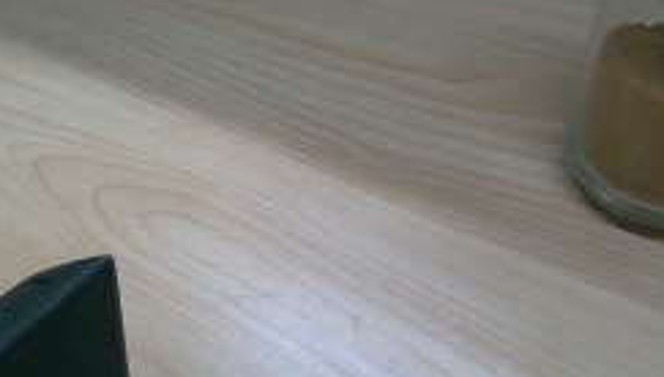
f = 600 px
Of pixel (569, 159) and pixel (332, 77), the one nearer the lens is pixel (569, 159).
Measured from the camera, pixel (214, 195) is 0.208 meters away.
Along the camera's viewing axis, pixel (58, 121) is 0.243 meters out.
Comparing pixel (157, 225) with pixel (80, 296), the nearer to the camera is pixel (80, 296).
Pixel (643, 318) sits 0.165 meters from the camera.
